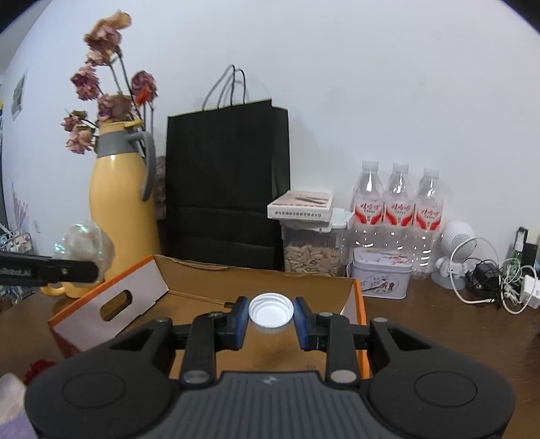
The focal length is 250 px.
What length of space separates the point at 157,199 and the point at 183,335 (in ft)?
1.638

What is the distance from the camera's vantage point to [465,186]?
0.406 m

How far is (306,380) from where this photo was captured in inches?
2.17

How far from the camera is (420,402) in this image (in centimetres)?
4.1

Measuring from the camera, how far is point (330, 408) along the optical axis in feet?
0.146

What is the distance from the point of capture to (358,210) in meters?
0.453

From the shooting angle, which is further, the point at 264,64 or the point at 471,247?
the point at 264,64

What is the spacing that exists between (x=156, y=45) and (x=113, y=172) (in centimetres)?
47.5

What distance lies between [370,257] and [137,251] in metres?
0.426

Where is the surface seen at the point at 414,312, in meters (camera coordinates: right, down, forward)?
(0.235, 0.113, 0.352)

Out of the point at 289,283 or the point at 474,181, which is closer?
the point at 289,283

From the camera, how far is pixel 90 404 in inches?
1.42

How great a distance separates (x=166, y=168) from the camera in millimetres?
499

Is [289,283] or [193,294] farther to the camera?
[193,294]

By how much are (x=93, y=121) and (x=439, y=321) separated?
110.4 centimetres

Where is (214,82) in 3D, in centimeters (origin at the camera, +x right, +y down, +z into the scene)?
(-13.6, -38.9, 50.6)

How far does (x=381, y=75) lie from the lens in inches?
15.49
